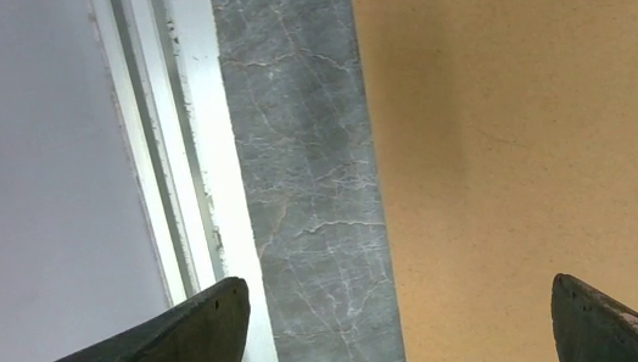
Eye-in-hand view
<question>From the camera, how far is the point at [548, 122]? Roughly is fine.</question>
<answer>approximately 19 cm</answer>
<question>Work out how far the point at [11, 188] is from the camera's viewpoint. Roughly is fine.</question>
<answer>approximately 24 cm</answer>
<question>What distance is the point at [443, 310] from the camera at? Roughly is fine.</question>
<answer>approximately 22 cm</answer>
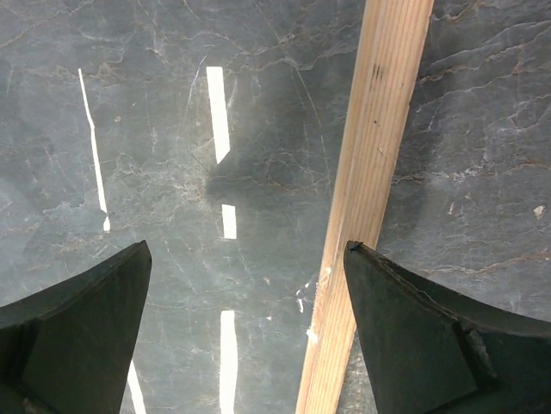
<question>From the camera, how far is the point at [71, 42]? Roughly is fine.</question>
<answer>approximately 16 cm</answer>
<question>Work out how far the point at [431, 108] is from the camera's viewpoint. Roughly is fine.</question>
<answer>approximately 15 cm</answer>
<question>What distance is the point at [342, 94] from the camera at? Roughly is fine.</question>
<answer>approximately 15 cm</answer>
